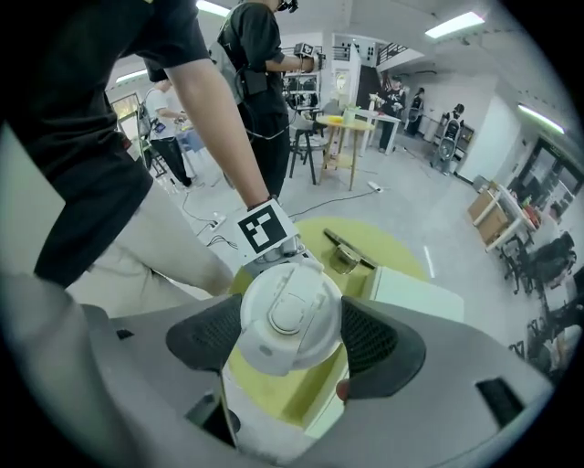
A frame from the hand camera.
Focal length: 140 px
> Pixel x=414, y=244 or pixel x=220, y=218, farther from camera? Answer in a sentence.
Pixel x=220, y=218 is the farther one.
> Give the depth of pixel x=346, y=182 relative to the camera. No need to be exact. Tell me briefly.
Somewhere near 6ft.
> Find the depth of pixel x=387, y=154. No need to be exact. Answer in a sentence.
It's about 8ft away.
